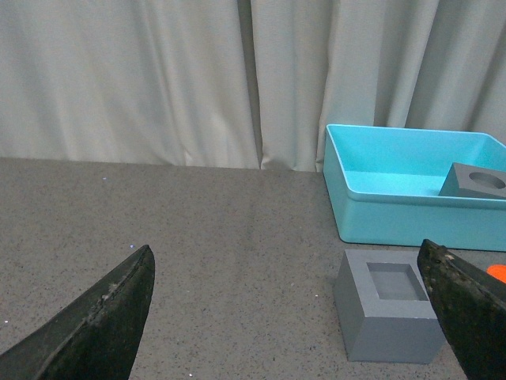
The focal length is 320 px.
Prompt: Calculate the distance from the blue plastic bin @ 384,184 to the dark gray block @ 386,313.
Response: 0.395 metres

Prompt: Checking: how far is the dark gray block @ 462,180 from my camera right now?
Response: 0.506 metres

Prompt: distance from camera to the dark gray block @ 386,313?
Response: 0.297 metres

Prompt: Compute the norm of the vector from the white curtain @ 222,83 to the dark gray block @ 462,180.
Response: 0.439 metres

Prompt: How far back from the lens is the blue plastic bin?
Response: 0.641 metres

